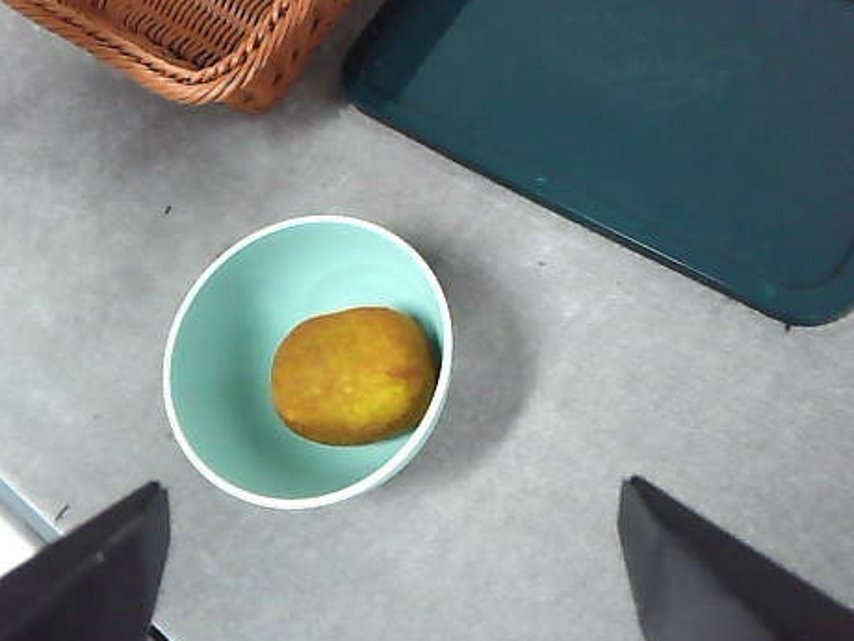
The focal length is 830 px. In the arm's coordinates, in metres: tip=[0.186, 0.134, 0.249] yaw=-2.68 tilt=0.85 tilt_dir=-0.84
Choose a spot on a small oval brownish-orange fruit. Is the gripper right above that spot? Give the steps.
Small oval brownish-orange fruit: at (353, 376)
Spot straight below the gripper: (561, 630)
Error right in the picture ≈ -0.069 m
Error up in the picture ≈ 0.090 m
Picture right, in the arm's axes = (cos(yaw), sin(yaw)) = (cos(-2.68), sin(-2.68)) = (-0.895, -0.445)
Picture up, in the arm's axes = (-sin(yaw), cos(yaw)) = (0.445, -0.895)
Move = error right × picture right + error up × picture up = -0.069 × (-0.895, -0.445) + 0.090 × (0.445, -0.895) = (0.102, -0.050) m
Target = tip + move = (0.186, 0.134) + (0.102, -0.050) = (0.288, 0.084) m
Length of the move = √(0.102² + (-0.050)²) = 0.114 m
Lined up (within 0.02 m)? 0.114 ≥ 0.02, so no
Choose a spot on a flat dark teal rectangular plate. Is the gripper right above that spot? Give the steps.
Flat dark teal rectangular plate: at (678, 106)
Spot straight below the gripper: (561, 630)
Error right in the picture ≈ 0.071 m
Error up in the picture ≈ 0.222 m
Picture right, in the arm's axes = (cos(yaw), sin(yaw)) = (cos(-2.68), sin(-2.68)) = (-0.895, -0.445)
Picture up, in the arm's axes = (-sin(yaw), cos(yaw)) = (0.445, -0.895)
Move = error right × picture right + error up × picture up = 0.071 × (-0.895, -0.445) + 0.222 × (0.445, -0.895) = (0.035, -0.230) m
Target = tip + move = (0.186, 0.134) + (0.035, -0.230) = (0.221, -0.096) m
Length of the move = √(0.035² + (-0.230)²) = 0.233 m
Lined up (within 0.02 m)? 0.233 ≥ 0.02, so no
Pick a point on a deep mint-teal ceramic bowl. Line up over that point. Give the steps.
Deep mint-teal ceramic bowl: at (221, 355)
Spot straight below the gripper: (561, 630)
Error right in the picture ≈ -0.128 m
Error up in the picture ≈ 0.106 m
Picture right, in the arm's axes = (cos(yaw), sin(yaw)) = (cos(-2.68), sin(-2.68)) = (-0.895, -0.445)
Picture up, in the arm's axes = (-sin(yaw), cos(yaw)) = (0.445, -0.895)
Move = error right × picture right + error up × picture up = -0.128 × (-0.895, -0.445) + 0.106 × (0.445, -0.895) = (0.162, -0.038) m
Target = tip + move = (0.186, 0.134) + (0.162, -0.038) = (0.348, 0.096) m
Length of the move = √(0.162² + (-0.038)²) = 0.166 m
Lined up before moving (within 0.02 m)? 0.166 ≥ 0.02, so no
